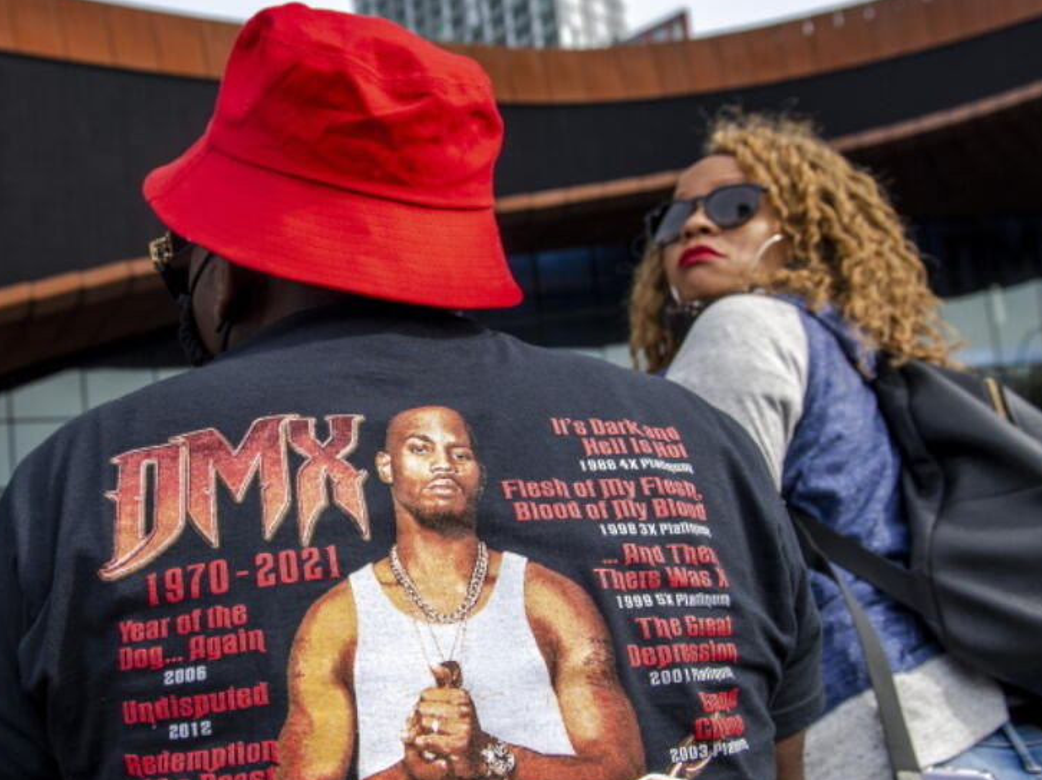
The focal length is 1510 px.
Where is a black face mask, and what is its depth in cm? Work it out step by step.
Pixel: (188, 323)
Edge pixels: (194, 369), (203, 260)
Apparent size = √((203 - 194)² + (369 - 260)²) = 109 px
Actual size ≈ 7.7 cm
Distance from the camera = focal length × actual size / apparent size = 1510 × 7.7 / 109 = 106.7 cm
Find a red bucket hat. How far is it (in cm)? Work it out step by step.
Pixel: (349, 162)
Edge pixels: (216, 113), (500, 232)
Apparent size = √((500 - 216)² + (232 - 113)²) = 308 px
Actual size ≈ 19.2 cm
Distance from the camera = focal length × actual size / apparent size = 1510 × 19.2 / 308 = 94.1 cm
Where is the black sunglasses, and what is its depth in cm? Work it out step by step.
Pixel: (712, 207)
Edge pixels: (648, 228), (767, 189)
Apparent size = √((767 - 648)² + (228 - 189)²) = 125 px
Actual size ≈ 12.3 cm
Distance from the camera = focal length × actual size / apparent size = 1510 × 12.3 / 125 = 148.6 cm
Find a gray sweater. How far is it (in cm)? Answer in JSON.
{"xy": [851, 499], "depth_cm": 124.4}
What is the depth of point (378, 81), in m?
0.941
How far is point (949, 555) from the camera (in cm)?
119.9
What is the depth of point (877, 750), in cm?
117.5
